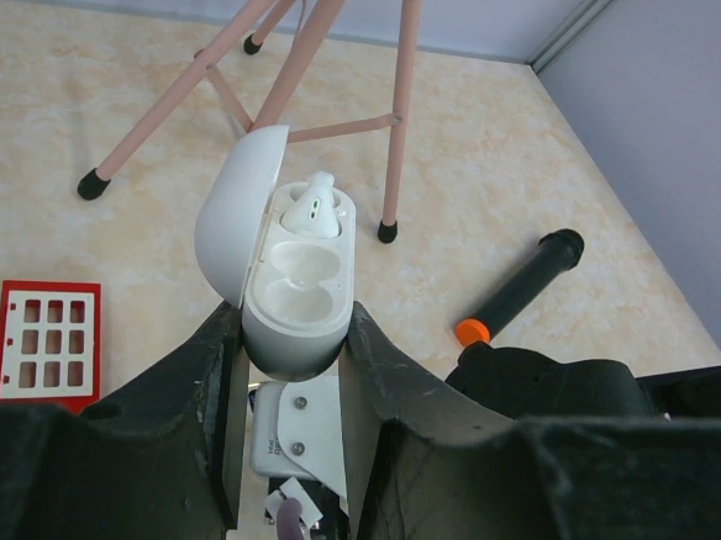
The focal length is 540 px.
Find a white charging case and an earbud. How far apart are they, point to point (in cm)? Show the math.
White charging case: at (280, 274), depth: about 12.1 cm
Earbud: at (310, 218), depth: about 13.2 cm
Offset across the image: about 1.5 cm
Depth offset = 13.2 - 12.1 = 1.1 cm
Distance = sqrt(offset across the image^2 + depth offset^2) = sqrt(1.5^2 + 1.1^2) = 1.9 cm
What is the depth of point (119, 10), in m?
0.59
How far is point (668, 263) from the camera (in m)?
0.83
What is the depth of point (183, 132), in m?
0.53
